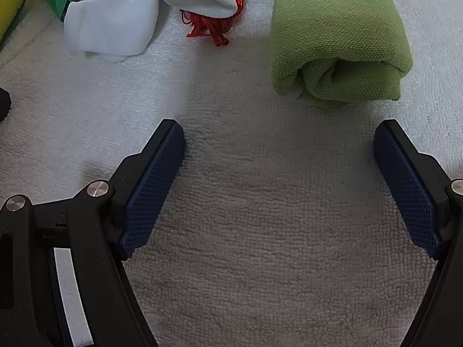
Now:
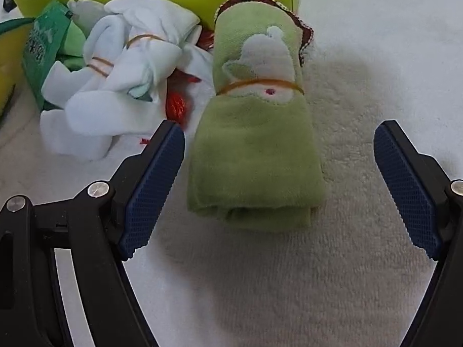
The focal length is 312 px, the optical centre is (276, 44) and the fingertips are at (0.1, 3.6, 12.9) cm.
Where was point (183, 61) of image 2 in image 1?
out of view
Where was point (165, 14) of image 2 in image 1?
out of view
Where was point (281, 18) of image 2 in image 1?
out of view
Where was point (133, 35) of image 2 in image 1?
out of view
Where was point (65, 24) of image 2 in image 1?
out of view
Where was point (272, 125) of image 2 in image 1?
out of view
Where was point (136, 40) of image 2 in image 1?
out of view
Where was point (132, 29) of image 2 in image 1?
out of view
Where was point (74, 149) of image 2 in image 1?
[105, 44]
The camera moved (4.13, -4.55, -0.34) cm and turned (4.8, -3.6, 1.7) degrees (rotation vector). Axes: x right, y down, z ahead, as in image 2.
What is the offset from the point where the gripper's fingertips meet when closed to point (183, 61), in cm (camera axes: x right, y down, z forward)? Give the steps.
Same point in image 1: out of view, so can't triangulate
Depth by eye ≈ 16.7 cm
Right of the camera = (x - centre x) × depth / focal length = (183 - 276) × 16.7 / 312 = -5.0 cm
Down from the camera = (y - centre y) × depth / focal length = (61 - 44) × 16.7 / 312 = 0.9 cm
Offset = (right, down, depth) - fingertips = (-5.0, 0.9, 16.7) - (0.1, 3.6, 12.9) = (-5.1, -2.7, 3.8) cm
If I closed now, would that point be between the fingertips? no
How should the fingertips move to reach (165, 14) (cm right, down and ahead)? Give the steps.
Same point in image 1: out of view, so can't triangulate
Depth by eye ≈ 16.4 cm
Right of the camera ≈ -6.1 cm
Down from the camera ≈ -1.7 cm
Offset = (right, down, depth) - fingertips = (-6.1, -1.7, 16.4) - (0.1, 3.6, 12.9) = (-6.2, -5.3, 3.5) cm
If I closed now, would that point be between the fingertips? no
